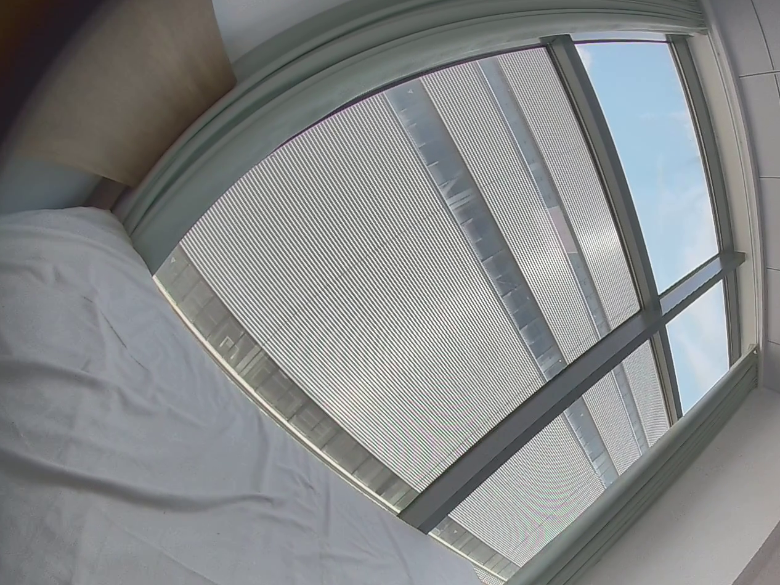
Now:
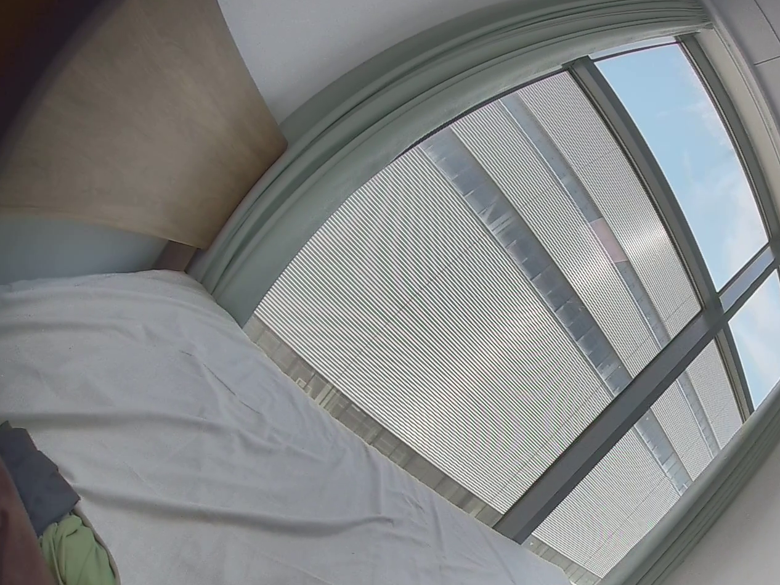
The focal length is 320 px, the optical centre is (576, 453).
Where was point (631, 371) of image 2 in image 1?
[567, 361]
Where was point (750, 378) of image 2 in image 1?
[681, 383]
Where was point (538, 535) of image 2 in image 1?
[447, 525]
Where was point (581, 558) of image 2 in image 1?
[492, 551]
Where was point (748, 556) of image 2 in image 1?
[664, 559]
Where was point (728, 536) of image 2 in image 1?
[646, 538]
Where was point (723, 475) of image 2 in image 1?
[645, 477]
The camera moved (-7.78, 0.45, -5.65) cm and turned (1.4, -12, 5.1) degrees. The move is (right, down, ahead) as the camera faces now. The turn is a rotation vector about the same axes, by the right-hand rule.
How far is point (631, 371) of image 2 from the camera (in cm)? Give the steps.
Match in image 1: (567, 361)
Lens distortion: small
Without the rotation = (567, 361) rotated by (-1.4, 12, -5.1) degrees = (626, 366)
Shift in x = 626 − 631 = -5 px, too small to triangulate
Depth ≈ 159.7 cm
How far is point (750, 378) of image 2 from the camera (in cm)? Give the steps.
Match in image 1: (681, 383)
Lens distortion: too large to triangulate
Depth ≈ 204.3 cm
